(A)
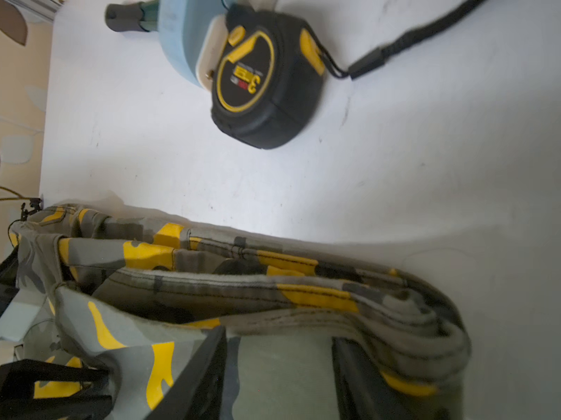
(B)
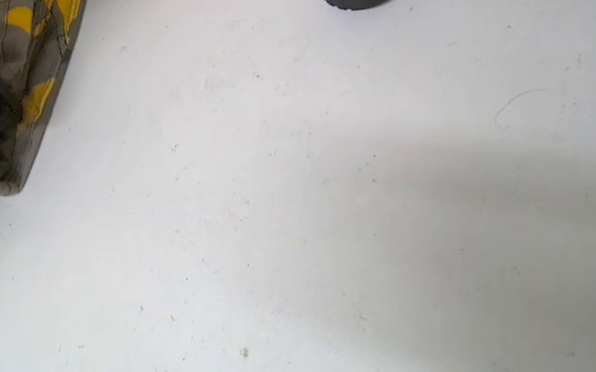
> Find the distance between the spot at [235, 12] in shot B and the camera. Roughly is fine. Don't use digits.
Three hundred eight millimetres.
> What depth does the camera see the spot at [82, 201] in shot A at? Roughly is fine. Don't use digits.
Three hundred thirty-four millimetres.
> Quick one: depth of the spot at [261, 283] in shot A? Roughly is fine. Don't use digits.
One hundred twenty millimetres.
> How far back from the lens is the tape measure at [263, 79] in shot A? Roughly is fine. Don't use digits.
One hundred eight millimetres.
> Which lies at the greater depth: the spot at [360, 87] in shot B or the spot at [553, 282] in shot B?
The spot at [360, 87] in shot B.
